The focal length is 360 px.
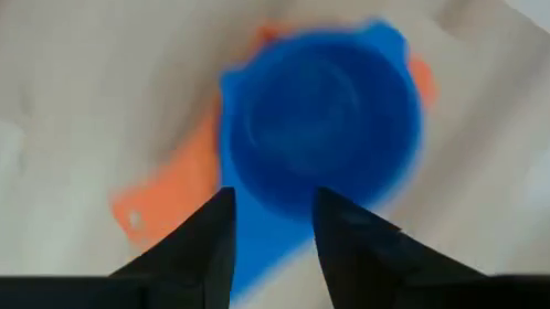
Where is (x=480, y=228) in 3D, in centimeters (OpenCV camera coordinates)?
(12.5, 4.5, 23.2)

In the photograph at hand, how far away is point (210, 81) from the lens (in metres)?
0.186

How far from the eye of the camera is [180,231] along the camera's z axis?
74 mm

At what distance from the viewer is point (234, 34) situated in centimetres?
18.0

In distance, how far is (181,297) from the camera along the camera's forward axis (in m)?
0.045

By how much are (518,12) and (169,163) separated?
201 mm

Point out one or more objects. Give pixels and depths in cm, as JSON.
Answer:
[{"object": "blue cup", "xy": [319, 126], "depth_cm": 16.6}, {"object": "orange cup", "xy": [171, 198], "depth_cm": 20.1}]

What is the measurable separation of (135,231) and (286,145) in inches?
4.22

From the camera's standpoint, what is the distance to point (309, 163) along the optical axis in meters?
0.170

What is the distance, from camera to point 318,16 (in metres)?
0.182

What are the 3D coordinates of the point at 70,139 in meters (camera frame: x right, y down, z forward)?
(-0.112, -0.008, 0.186)

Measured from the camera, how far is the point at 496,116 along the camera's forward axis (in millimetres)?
210

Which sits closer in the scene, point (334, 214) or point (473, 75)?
point (334, 214)

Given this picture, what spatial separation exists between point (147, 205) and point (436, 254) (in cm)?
16.7

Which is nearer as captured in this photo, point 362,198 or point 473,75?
point 362,198

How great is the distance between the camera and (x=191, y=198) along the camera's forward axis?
0.660 ft

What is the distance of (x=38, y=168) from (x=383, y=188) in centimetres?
18.1

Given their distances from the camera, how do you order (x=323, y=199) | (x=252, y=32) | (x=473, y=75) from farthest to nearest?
(x=473, y=75) → (x=252, y=32) → (x=323, y=199)
